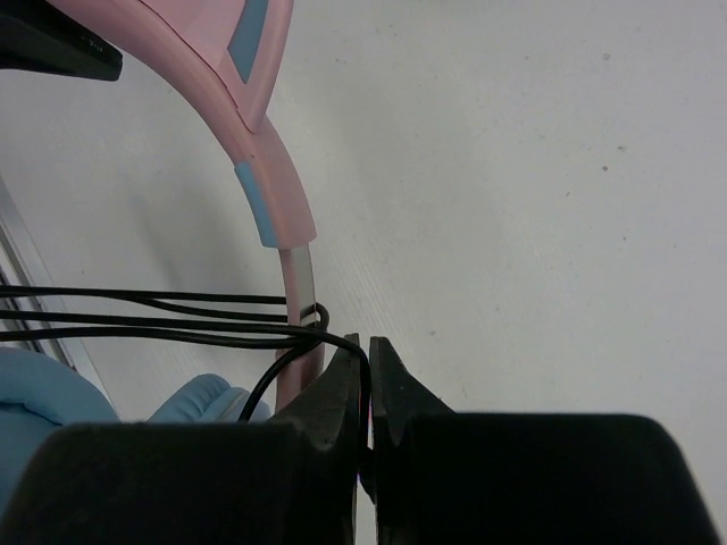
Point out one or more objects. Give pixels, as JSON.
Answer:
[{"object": "thin black cable", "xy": [169, 321]}]

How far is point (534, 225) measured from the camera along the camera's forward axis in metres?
0.419

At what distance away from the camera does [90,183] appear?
0.358 meters

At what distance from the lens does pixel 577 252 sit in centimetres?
42.5

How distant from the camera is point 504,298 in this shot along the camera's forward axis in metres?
0.413

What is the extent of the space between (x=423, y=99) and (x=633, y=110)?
21.5 centimetres

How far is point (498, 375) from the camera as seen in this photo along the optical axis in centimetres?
41.2

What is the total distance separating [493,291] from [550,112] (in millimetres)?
179

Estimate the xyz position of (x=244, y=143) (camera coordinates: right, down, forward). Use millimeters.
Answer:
(-30, -32, 108)

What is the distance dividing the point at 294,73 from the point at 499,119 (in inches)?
7.48

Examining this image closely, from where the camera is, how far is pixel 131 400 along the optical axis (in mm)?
362

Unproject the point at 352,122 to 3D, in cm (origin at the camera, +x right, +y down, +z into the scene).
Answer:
(-1.4, -13.5, 39.2)

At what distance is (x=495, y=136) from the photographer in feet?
1.355

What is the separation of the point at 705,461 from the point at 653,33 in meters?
0.433

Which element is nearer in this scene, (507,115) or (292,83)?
(292,83)

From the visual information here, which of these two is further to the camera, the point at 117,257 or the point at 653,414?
the point at 653,414

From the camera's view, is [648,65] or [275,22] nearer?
[275,22]

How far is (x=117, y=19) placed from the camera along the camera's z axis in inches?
4.21
